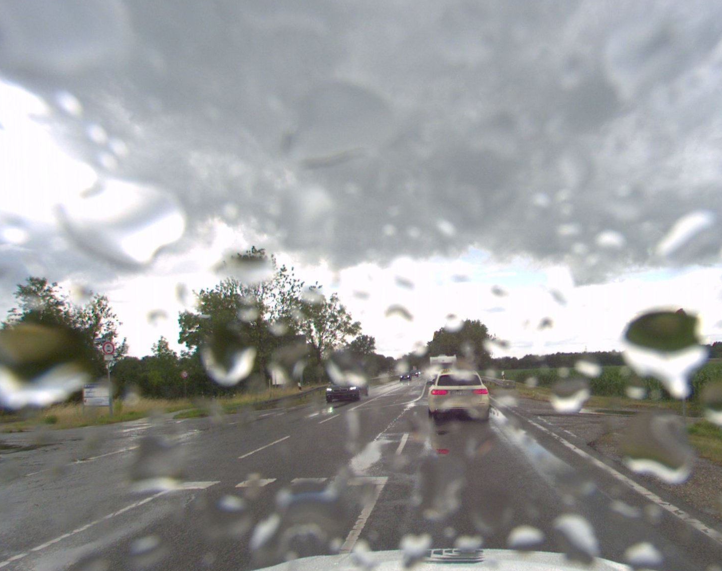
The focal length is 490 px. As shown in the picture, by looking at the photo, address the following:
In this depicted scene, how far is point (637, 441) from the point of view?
8.97m

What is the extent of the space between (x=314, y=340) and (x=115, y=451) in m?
45.5

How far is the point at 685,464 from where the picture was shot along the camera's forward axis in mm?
6567

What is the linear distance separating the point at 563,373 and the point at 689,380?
69.6ft

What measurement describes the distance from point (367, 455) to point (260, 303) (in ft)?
118

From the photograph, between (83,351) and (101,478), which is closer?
(101,478)

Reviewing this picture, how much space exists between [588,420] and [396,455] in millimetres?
7489

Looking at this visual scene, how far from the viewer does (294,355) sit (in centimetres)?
4442

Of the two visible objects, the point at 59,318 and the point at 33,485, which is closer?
the point at 33,485

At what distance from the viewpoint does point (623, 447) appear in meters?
8.11

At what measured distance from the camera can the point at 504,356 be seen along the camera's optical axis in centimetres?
2743

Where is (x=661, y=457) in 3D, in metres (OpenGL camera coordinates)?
(5.05, -2.79, -7.21)

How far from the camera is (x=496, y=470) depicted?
6.61 m

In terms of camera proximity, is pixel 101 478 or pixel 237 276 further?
pixel 237 276

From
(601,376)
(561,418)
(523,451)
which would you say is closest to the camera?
(523,451)

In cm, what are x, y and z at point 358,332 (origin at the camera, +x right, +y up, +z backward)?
(2, -554, -5743)

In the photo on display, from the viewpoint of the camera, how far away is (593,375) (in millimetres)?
31857

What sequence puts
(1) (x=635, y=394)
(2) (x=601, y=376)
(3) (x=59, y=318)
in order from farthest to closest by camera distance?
(3) (x=59, y=318)
(2) (x=601, y=376)
(1) (x=635, y=394)

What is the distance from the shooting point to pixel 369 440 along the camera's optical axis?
10.1 meters

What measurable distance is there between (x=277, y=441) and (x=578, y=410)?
435 inches

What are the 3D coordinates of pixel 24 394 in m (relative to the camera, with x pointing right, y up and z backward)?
(-25.33, -8.54, -41.02)

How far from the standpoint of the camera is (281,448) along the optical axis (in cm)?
961

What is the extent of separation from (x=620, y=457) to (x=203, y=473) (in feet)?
22.2
